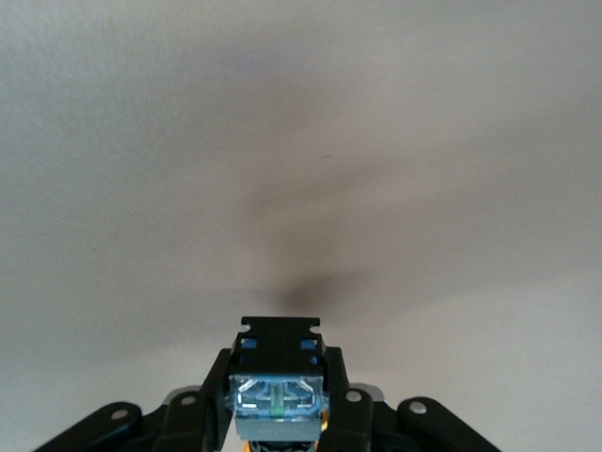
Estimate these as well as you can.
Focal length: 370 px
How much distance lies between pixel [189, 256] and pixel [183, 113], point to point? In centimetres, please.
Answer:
About 6.4 centimetres.
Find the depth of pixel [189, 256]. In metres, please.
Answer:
About 0.164 metres.
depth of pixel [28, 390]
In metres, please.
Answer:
About 0.213 metres.
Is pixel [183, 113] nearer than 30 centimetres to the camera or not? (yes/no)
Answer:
Yes.
